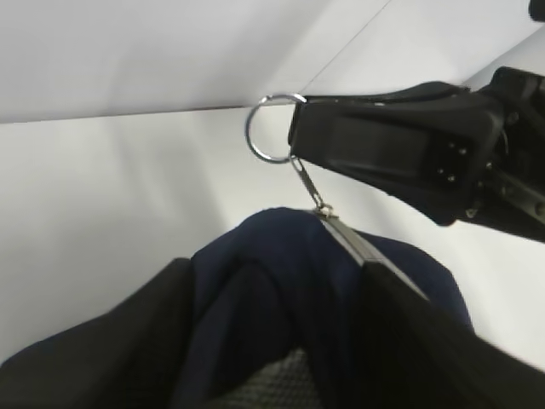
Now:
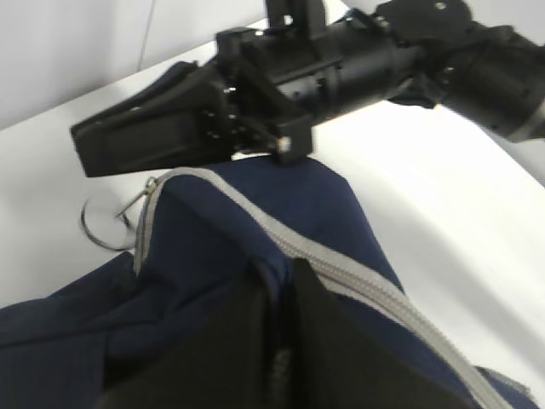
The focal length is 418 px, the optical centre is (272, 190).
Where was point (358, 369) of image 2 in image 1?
on the gripper
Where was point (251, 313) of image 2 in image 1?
on the gripper
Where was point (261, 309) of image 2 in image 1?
on the gripper
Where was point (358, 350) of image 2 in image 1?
on the gripper
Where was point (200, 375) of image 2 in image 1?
on the gripper
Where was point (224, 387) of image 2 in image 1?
on the gripper
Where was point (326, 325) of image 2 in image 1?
on the gripper
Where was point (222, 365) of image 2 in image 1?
on the gripper
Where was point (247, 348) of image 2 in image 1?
on the gripper
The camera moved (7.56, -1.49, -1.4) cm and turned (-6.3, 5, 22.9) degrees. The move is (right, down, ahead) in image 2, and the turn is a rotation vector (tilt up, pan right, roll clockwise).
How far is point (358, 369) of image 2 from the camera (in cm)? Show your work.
In image 1: it moves with the camera, so can't triangulate
Depth ≈ 6.6 cm
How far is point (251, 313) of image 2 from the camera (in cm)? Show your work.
In image 1: it moves with the camera, so can't triangulate
Depth ≈ 8.6 cm
